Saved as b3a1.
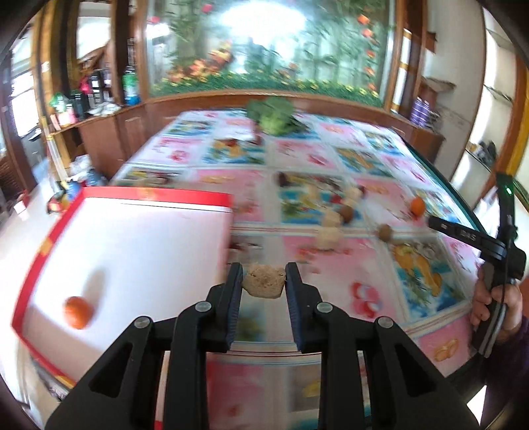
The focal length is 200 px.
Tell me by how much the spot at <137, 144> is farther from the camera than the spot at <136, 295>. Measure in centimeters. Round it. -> 107
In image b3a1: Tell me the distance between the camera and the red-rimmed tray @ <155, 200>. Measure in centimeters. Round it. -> 26
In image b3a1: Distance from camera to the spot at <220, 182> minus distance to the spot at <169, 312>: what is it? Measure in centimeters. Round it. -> 16
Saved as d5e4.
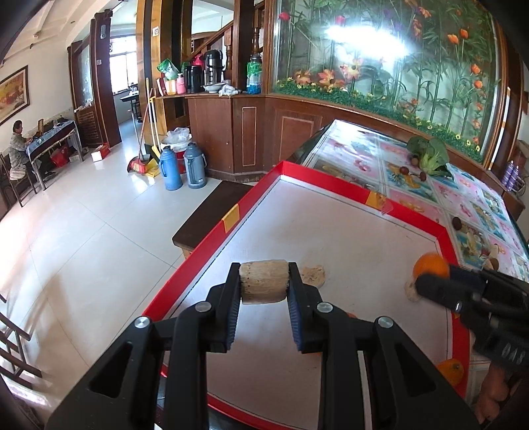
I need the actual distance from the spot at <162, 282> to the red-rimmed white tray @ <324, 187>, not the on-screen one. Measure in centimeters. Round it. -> 99
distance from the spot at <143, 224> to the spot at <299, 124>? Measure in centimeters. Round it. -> 129
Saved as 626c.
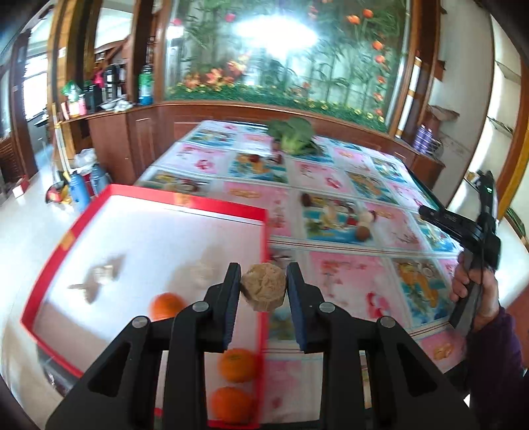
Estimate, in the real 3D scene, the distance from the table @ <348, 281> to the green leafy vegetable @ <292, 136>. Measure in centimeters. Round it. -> 39
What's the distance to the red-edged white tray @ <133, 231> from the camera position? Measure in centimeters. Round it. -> 23
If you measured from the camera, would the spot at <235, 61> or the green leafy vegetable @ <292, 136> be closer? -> green leafy vegetable @ <292, 136>
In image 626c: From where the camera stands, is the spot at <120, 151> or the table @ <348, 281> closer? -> table @ <348, 281>
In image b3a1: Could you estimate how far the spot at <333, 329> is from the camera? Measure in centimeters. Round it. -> 6
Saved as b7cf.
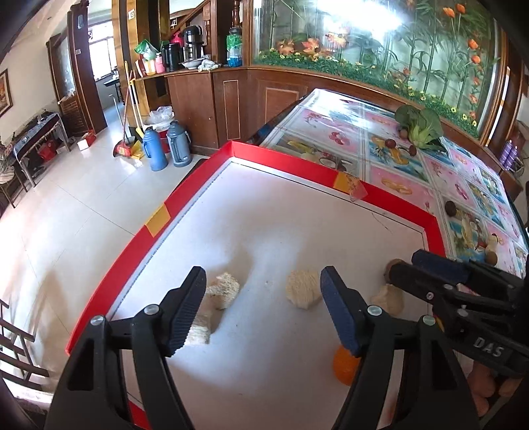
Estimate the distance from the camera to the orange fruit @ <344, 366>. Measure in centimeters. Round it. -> 9
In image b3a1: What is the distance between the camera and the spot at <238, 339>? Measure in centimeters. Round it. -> 15
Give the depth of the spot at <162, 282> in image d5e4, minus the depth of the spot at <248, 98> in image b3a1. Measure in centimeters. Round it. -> -19
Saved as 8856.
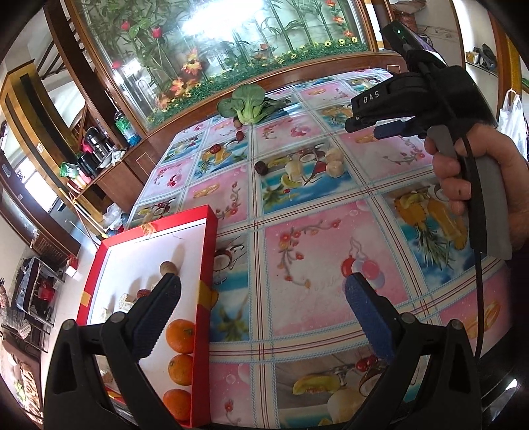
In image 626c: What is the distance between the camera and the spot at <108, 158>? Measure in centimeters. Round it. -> 123
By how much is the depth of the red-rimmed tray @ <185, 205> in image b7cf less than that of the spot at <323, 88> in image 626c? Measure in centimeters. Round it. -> 100
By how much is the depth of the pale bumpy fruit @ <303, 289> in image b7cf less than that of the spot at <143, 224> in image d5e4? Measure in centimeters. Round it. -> 112
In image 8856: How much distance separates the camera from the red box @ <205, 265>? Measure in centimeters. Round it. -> 21
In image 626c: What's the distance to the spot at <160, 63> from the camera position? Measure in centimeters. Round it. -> 97
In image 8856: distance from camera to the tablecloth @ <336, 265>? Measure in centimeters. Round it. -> 18
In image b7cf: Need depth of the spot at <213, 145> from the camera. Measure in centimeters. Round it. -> 149
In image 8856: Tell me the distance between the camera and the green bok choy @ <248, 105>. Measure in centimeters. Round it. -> 43
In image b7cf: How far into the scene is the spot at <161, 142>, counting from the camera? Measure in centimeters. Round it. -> 140
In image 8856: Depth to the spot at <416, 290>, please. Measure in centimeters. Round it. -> 13
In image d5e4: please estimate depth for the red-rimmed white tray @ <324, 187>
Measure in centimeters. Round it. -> 26
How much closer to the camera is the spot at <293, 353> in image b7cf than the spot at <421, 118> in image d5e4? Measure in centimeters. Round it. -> 82
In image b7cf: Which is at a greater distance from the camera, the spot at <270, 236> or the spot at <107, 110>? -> spot at <107, 110>
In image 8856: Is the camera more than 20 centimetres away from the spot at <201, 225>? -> yes
